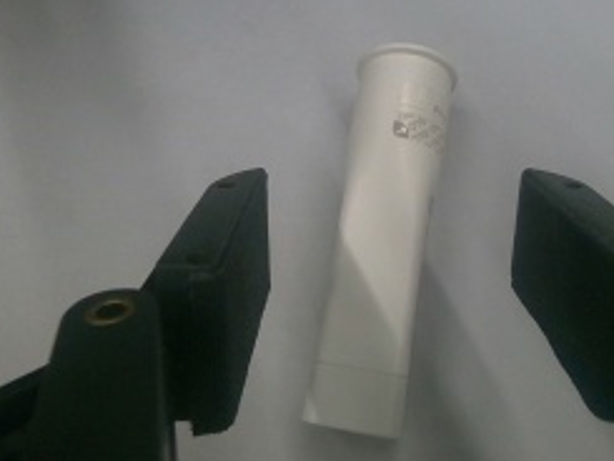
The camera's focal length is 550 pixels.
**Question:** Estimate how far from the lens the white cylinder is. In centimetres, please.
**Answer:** Somewhere near 10.8 centimeters.

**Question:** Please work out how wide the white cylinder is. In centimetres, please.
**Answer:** Around 1.8 centimeters, I'd say.

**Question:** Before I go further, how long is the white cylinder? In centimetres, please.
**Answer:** 8.8 centimeters.

